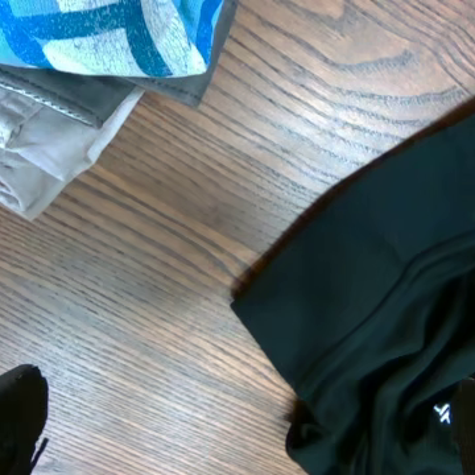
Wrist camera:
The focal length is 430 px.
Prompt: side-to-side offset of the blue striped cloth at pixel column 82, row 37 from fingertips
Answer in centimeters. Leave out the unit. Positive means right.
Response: -4.5

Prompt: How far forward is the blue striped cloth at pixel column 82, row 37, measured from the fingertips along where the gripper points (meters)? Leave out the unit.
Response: 0.056

